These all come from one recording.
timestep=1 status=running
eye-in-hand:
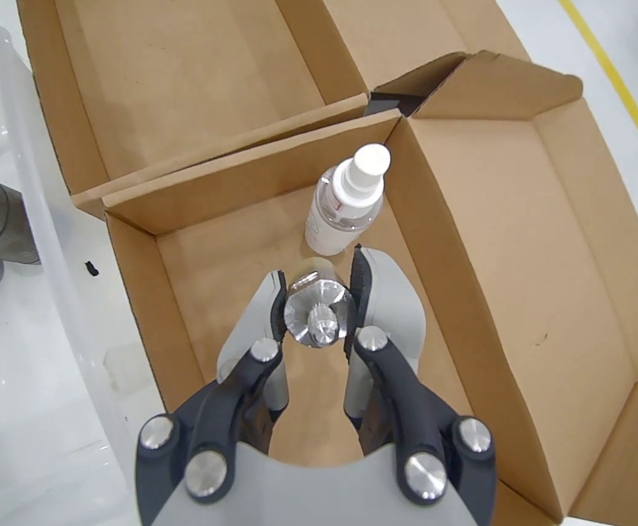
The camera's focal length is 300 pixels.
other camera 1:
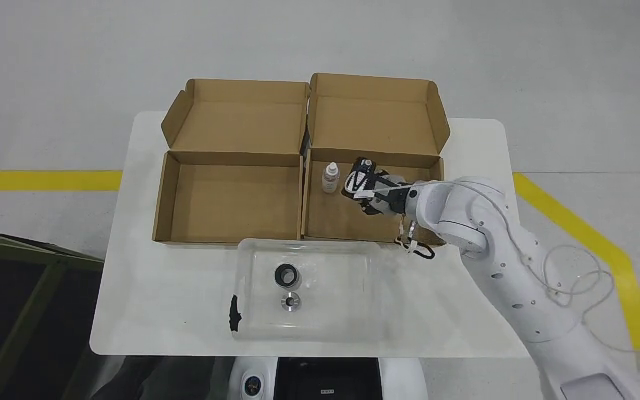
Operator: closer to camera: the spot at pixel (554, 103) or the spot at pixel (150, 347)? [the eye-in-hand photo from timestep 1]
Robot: It looks like the spot at pixel (150, 347) is nearer.
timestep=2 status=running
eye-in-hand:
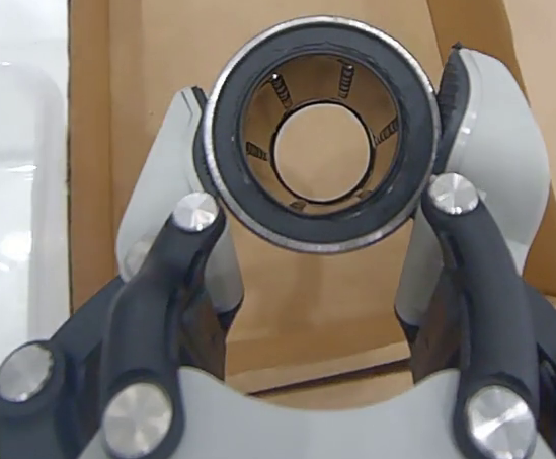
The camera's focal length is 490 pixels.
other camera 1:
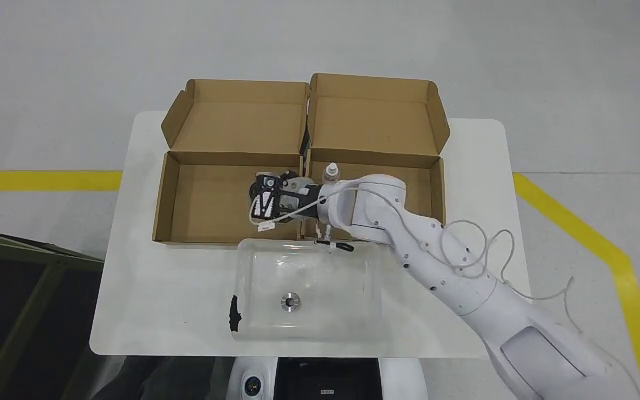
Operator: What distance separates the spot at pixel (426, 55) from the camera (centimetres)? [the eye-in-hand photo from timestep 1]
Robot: 26.6 centimeters from the camera.
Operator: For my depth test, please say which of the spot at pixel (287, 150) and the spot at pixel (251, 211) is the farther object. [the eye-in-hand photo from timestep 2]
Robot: It's the spot at pixel (287, 150).
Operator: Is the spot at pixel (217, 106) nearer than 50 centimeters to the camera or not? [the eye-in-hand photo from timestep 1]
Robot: Yes
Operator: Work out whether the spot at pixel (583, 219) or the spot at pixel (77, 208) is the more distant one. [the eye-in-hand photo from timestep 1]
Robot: The spot at pixel (583, 219) is more distant.
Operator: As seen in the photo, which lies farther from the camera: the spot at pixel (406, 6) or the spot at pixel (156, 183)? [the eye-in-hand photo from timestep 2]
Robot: The spot at pixel (406, 6) sits farther back.
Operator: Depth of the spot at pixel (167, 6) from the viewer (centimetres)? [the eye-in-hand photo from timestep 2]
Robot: 27.6 centimeters.
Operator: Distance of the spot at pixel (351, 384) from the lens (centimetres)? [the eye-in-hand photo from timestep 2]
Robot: 20.8 centimeters from the camera.
